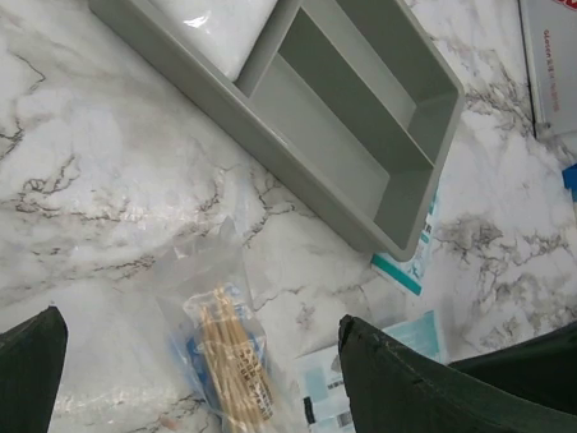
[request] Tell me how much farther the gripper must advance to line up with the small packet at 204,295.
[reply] About 7.3 centimetres
